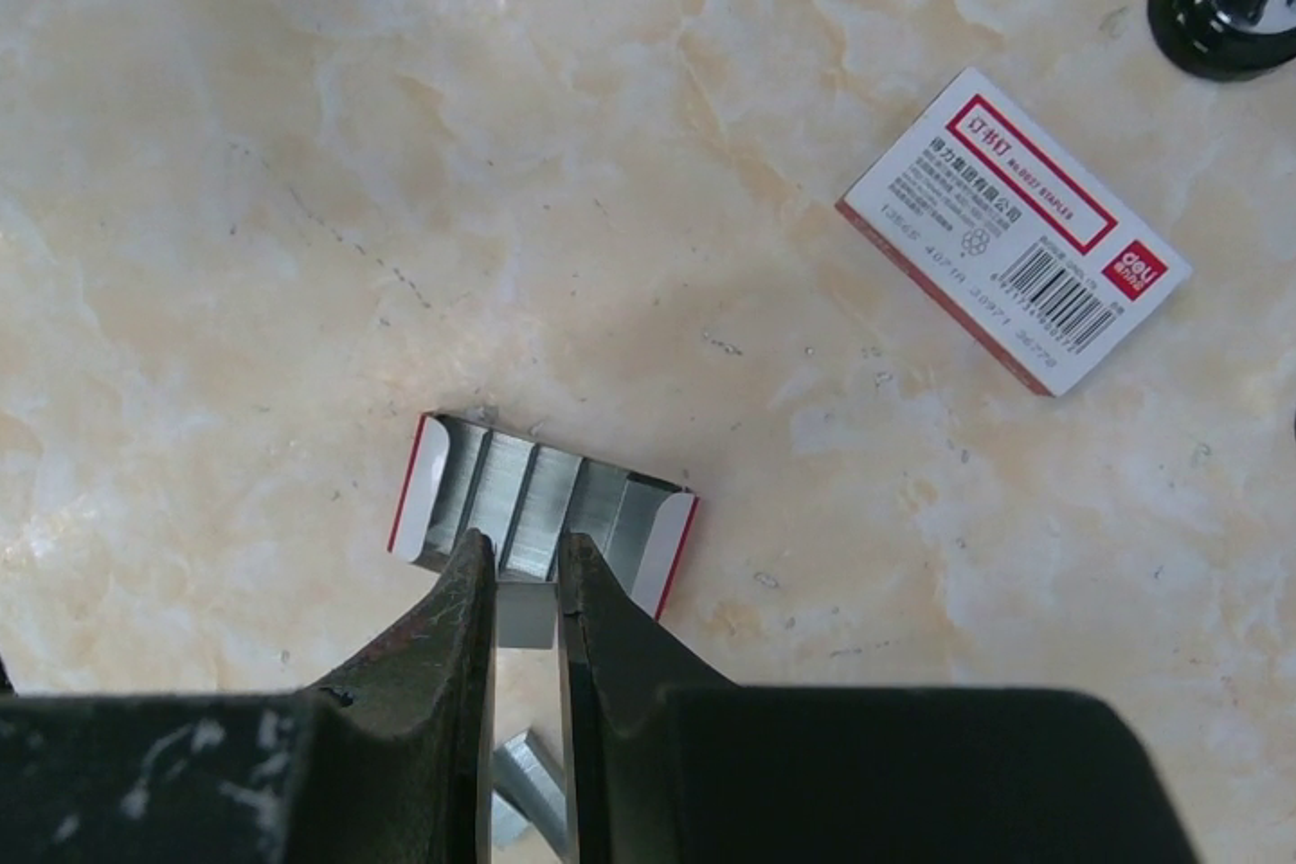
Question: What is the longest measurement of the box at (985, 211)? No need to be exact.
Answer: 0.07 meters or so.

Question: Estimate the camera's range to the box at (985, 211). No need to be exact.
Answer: It's 0.17 meters away.

